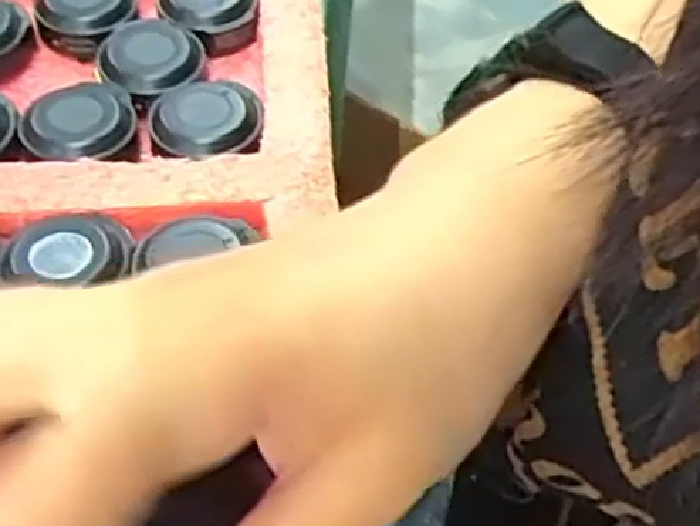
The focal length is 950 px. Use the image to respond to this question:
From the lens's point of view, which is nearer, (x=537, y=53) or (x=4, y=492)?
(x=4, y=492)

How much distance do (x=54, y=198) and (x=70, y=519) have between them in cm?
11.9

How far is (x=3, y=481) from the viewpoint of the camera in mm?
130

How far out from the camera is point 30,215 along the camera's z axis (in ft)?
0.76

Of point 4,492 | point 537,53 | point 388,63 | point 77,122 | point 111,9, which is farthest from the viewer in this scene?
point 388,63

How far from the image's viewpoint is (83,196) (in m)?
0.23

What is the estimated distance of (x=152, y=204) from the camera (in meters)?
0.23

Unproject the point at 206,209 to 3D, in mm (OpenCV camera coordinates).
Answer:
(-35, -13, 233)

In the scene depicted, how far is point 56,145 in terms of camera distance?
0.798 ft

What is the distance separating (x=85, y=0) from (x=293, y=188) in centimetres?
9.4

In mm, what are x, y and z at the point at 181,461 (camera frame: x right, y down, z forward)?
(-25, 29, 139)

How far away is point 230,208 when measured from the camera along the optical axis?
234mm

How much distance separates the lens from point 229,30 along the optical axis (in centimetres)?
27.9

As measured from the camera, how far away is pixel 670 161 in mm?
170

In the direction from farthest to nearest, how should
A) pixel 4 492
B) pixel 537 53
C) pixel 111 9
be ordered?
pixel 111 9 → pixel 537 53 → pixel 4 492

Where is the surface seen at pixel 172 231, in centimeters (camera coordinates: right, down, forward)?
(-4.2, -0.8, 22.9)

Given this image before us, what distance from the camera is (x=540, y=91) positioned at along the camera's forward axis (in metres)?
0.22

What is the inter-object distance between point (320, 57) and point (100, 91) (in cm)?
6.0

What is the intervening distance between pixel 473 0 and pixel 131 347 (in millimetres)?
1557

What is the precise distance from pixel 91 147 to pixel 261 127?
0.04 m

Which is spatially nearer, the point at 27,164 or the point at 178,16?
the point at 27,164

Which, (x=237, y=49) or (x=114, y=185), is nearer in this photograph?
(x=114, y=185)

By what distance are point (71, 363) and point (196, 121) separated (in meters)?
0.11
